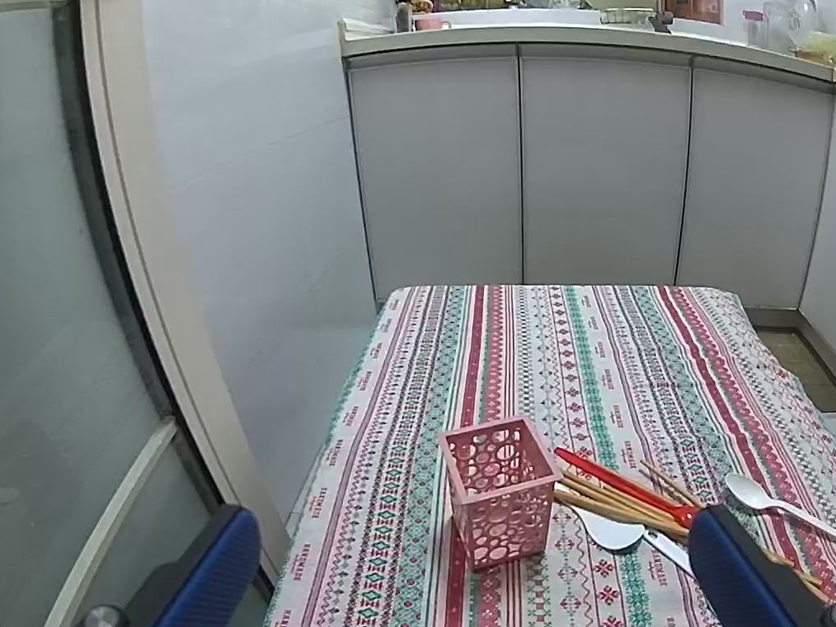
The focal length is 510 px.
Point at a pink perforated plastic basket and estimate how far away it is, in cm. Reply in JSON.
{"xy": [500, 467], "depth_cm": 42.4}
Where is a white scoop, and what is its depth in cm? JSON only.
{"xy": [743, 489], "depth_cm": 46.6}
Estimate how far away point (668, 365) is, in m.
0.67
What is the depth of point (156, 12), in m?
0.39
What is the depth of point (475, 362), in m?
0.70
